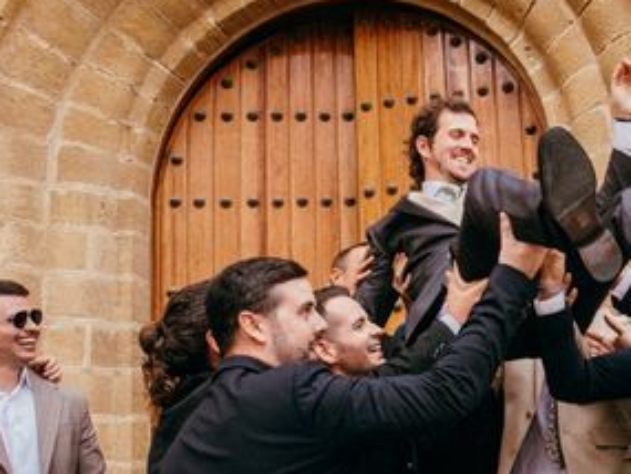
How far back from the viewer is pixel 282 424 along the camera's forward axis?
2.06 metres

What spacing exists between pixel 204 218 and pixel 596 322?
3017 mm

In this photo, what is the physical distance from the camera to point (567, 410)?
296 centimetres

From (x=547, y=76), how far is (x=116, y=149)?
2.22 meters

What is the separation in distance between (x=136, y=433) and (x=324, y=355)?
2.88m

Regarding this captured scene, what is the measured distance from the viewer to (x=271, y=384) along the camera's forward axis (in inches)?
82.5

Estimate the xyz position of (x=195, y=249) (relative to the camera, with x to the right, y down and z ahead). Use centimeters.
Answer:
(-62, 7, 560)

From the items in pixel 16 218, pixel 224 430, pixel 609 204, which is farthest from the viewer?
pixel 16 218

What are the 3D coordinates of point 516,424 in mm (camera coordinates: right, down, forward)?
(605, 563, 3039)

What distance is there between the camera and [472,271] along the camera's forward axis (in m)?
2.32

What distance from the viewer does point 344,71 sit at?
576 centimetres

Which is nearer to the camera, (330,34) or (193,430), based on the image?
(193,430)

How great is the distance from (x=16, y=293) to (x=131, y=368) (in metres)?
1.86

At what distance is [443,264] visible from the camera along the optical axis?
3032 mm

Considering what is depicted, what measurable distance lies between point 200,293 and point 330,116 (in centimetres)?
292

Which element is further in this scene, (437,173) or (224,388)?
(437,173)

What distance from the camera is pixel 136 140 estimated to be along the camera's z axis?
5.56 m

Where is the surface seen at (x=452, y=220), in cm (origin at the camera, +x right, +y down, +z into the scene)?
(42, -5, 316)

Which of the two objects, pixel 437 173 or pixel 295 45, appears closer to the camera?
pixel 437 173

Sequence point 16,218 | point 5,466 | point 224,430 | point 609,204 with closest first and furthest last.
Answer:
point 224,430
point 609,204
point 5,466
point 16,218

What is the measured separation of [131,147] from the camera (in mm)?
5544

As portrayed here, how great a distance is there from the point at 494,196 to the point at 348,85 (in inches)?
142

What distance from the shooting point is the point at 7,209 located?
17.1 feet
